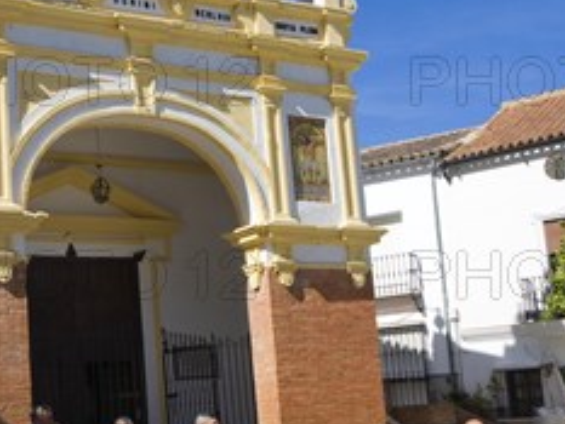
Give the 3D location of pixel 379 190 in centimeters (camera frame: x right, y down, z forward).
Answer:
(230, -54, 2914)

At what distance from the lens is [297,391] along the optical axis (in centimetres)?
1660

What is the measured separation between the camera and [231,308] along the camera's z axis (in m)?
19.7

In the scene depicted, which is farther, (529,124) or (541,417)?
(529,124)

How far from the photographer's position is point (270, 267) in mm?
16694

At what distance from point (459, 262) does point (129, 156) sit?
10.7 m

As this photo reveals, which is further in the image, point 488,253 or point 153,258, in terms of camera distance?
point 488,253

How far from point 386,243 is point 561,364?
17.0 feet

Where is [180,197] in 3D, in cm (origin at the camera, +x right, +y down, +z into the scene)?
(-168, -24, 1973)

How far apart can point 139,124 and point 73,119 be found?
1.15m

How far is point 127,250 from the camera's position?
738 inches

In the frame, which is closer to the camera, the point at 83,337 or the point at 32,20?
the point at 32,20

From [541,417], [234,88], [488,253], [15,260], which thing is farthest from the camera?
[488,253]

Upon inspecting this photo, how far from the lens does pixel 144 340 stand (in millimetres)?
18731

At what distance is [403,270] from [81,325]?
11.4 m

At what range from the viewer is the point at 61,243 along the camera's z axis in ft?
59.5

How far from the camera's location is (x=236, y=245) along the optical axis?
17.3m

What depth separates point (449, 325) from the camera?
88.9 feet

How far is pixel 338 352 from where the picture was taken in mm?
17248

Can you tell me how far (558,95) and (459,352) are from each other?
6630 millimetres

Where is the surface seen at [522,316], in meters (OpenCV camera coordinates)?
(5.03, 2.18, 26.12)

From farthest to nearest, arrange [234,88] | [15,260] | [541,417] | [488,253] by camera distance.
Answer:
[488,253] > [541,417] > [234,88] > [15,260]

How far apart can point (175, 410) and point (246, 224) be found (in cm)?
356
